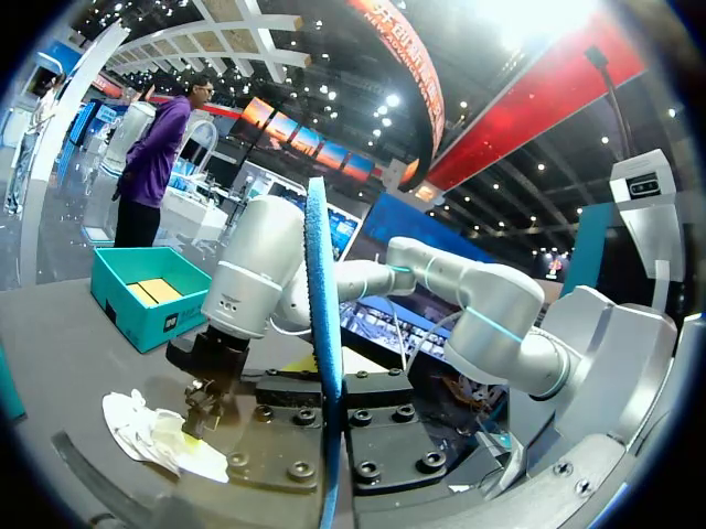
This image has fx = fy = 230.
[request] Could you figure out which of the point at (371, 136) and the point at (467, 416) is farther away? Answer in a sentence.
[reply] Looking at the point at (371, 136) and the point at (467, 416), the one further back is the point at (371, 136).
[request] Could you figure out which of the point at (481, 85) and the point at (236, 108) is farther away? Answer in a sentence.
[reply] Looking at the point at (481, 85) and the point at (236, 108), the one further back is the point at (236, 108).
[request] Could you figure out which of the point at (459, 200) and the point at (232, 241) is farther away? Answer in a sentence.
[reply] Looking at the point at (459, 200) and the point at (232, 241), the one further back is the point at (459, 200).
[request] For this image, determine the depth of the point at (349, 197). Answer in a sentence.
[reply] The range from the camera to the point at (349, 197) is 631cm.
[request] Checking: how far is the point at (459, 200) from the point at (236, 108)? Answer in a sentence.
[reply] A straight line from the point at (459, 200) to the point at (236, 108) would be 749cm long.
[request] What is the distance between the point at (349, 197) and the point at (481, 85), measured point to point? Answer in a sentence.
[reply] The distance of the point at (349, 197) from the point at (481, 85) is about 451cm.
